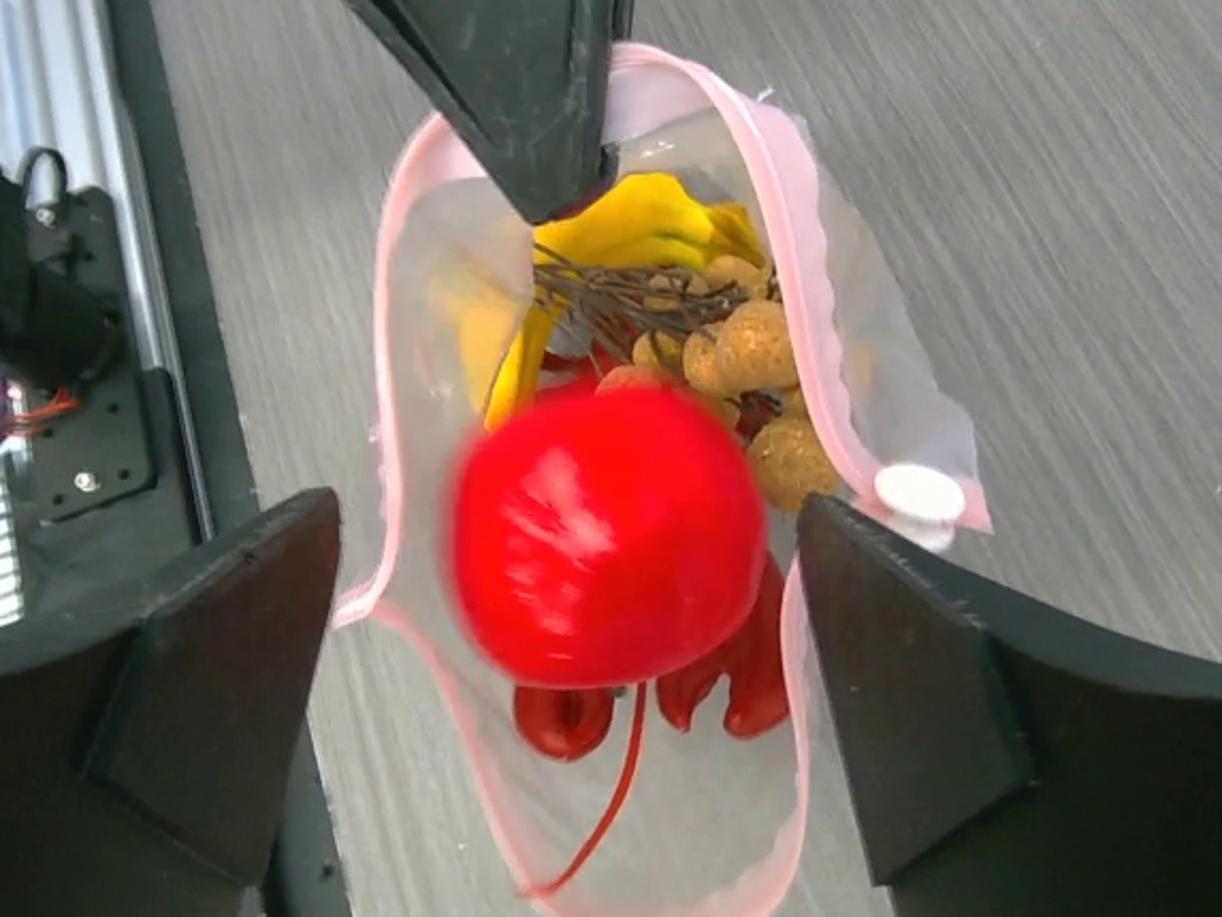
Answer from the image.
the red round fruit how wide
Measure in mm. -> 77 millimetres
